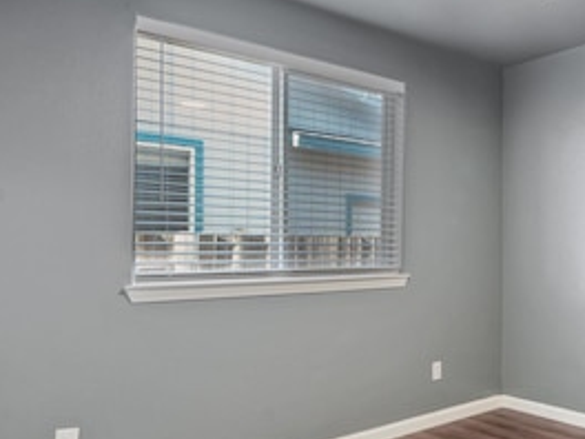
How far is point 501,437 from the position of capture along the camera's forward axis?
3427 mm

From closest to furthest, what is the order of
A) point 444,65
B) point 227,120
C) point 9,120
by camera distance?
1. point 9,120
2. point 227,120
3. point 444,65

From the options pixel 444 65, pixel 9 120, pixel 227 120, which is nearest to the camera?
pixel 9 120

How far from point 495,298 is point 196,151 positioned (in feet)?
7.30

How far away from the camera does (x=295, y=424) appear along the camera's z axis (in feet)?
10.7

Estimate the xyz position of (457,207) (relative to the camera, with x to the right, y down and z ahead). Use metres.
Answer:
(1.07, -0.08, 3.93)

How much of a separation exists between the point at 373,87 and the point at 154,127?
4.19ft

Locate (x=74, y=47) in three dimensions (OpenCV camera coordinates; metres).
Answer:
(-0.82, -0.68, 2.84)

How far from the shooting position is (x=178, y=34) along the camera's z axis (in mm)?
3060

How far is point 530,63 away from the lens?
4002 mm

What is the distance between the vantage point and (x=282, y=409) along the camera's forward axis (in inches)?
128

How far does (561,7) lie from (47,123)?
8.06 feet

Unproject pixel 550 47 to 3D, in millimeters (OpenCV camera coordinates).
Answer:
(1620, -1093, 3736)

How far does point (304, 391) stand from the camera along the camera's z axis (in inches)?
130

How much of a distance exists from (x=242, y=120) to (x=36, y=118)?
88cm

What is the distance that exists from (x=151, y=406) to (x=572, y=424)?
243cm

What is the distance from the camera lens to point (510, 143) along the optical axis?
13.5 feet

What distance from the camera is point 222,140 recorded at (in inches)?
125

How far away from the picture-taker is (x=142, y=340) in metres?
2.92

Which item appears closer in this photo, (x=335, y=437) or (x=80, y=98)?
(x=80, y=98)

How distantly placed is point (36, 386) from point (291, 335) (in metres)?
1.12

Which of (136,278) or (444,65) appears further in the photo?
(444,65)

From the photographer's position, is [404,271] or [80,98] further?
[404,271]
